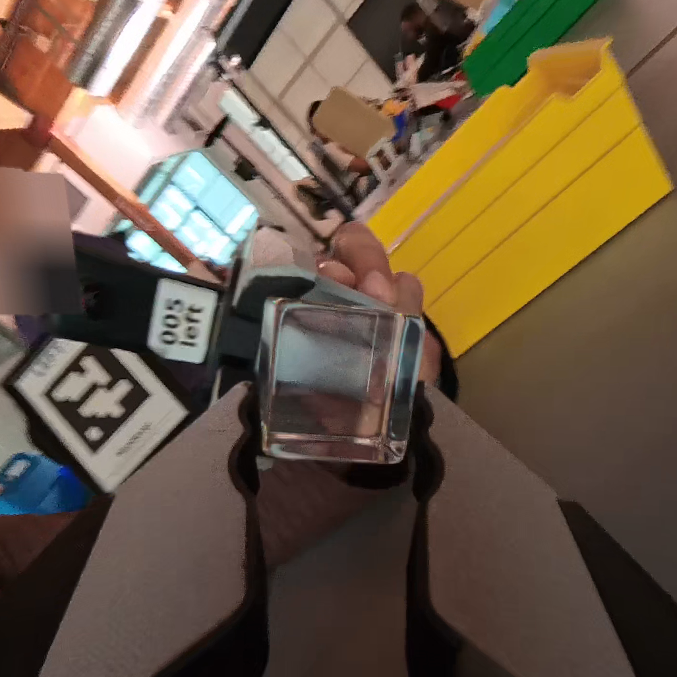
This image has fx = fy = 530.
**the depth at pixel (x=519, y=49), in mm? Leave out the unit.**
1148

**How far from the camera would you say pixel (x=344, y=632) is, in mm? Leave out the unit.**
275

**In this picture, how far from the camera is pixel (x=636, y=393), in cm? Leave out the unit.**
25.4

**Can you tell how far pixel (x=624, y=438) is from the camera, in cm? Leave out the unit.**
23.7

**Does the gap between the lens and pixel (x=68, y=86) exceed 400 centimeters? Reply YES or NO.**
YES.

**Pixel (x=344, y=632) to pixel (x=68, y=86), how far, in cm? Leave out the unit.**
547.2

